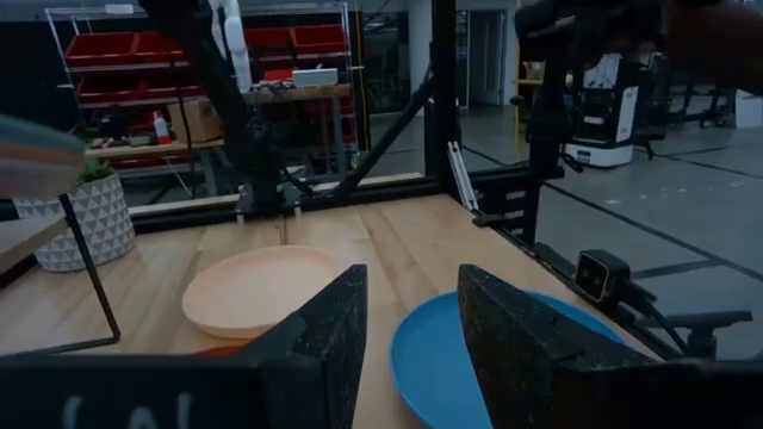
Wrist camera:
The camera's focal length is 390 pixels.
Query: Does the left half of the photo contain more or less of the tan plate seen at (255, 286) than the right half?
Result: more
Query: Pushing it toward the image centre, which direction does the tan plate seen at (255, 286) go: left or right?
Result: right
